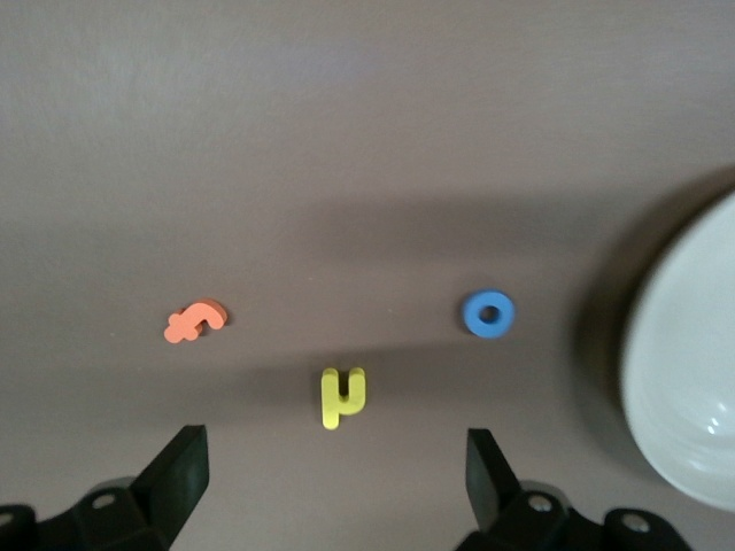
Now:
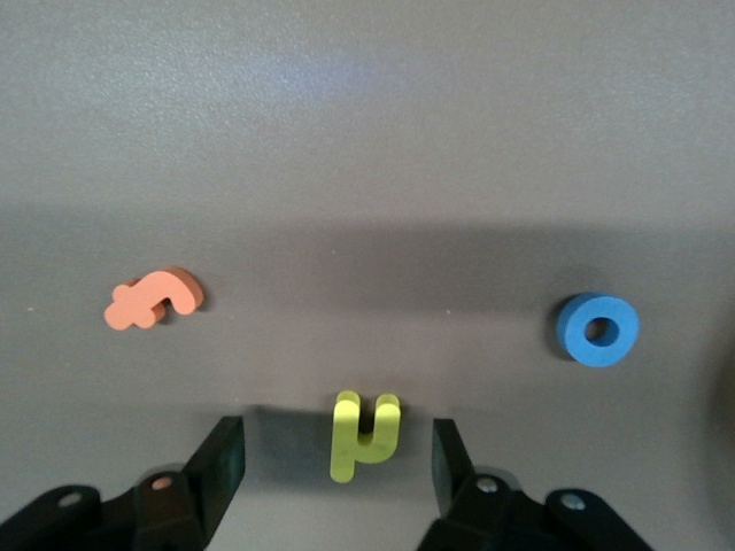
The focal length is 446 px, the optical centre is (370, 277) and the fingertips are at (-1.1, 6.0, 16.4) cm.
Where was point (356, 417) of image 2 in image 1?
[336, 385]
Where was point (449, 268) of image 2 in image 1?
[387, 282]
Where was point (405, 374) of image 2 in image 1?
[366, 353]
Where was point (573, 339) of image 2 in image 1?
[472, 321]
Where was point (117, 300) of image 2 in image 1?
[172, 324]
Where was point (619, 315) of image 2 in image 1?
[500, 303]
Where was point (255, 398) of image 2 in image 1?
[267, 379]
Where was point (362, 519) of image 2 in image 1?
[348, 452]
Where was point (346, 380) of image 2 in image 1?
[327, 360]
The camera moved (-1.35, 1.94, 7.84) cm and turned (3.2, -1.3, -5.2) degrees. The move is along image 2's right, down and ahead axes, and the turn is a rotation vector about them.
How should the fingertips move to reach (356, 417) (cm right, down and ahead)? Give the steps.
In image 1: (336, 385)
Lens distortion: small
Corrected for the turn = (336, 385) rotated by (-3.2, 1.3, 5.2) degrees = (335, 408)
Parallax in x = 335 − 356 = -21 px
Pixels from centre = 335 − 370 = -35 px
Depth = (focal length × move right − pixels from centre × move ahead) ÷ parallax = (446 × (-1.35) − (-35) × 7.84) ÷ (-21) = (-602.1 − (-274.4)) ÷ (-21) = -327.7 ÷ (-21) = 15.6 cm
Right of the camera = (x − centre x) × depth ÷ focal length = (356 − 370) × 15.6 ÷ 446 = -0.5 cm
Down from the camera = (y − centre y) × depth ÷ focal length = (417 − 277) × 15.6 ÷ 446 = 4.9 cm
Offset = (right, down, depth) − fingertips = (-0.5, 4.9, 15.6) − (-1.1, 6.0, 16.4) = (0.6, -1.1, -0.8) cm
If I closed now, would that point be between the fingertips? maybe
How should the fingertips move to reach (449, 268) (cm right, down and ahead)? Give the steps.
In image 1: (387, 282)
Lens distortion: small
Corrected for the turn = (387, 282) rotated by (-3.2, 1.3, 5.2) degrees = (396, 309)
Parallax in x = 396 − 449 = -53 px
Pixels from centre = 396 − 370 = 26 px
Depth = (focal length × move right − pixels from centre × move ahead) ÷ parallax = (446 × (-1.35) − 26 × 7.84) ÷ (-53) = (-602.1 − 203.84) ÷ (-53) = -805.94 ÷ (-53) = 15.2 cm
Right of the camera = (x − centre x) × depth ÷ focal length = (449 − 370) × 15.2 ÷ 446 = 2.7 cm
Down from the camera = (y − centre y) × depth ÷ focal length = (268 − 277) × 15.2 ÷ 446 = -0.3 cm
Offset = (right, down, depth) − fingertips = (2.7, -0.3, 15.2) − (-1.1, 6.0, 16.4) = (3.8, -6.3, -1.2) cm
If I closed now, would that point be between the fingertips? no
